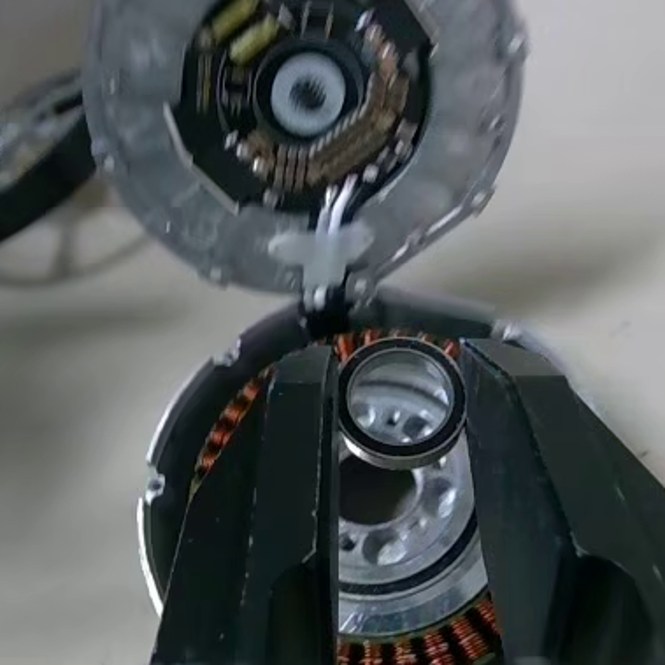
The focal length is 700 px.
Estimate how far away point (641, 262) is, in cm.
19.9
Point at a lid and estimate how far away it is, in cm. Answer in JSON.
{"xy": [309, 44], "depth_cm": 13.1}
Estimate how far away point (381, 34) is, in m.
0.131
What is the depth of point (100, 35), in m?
0.127
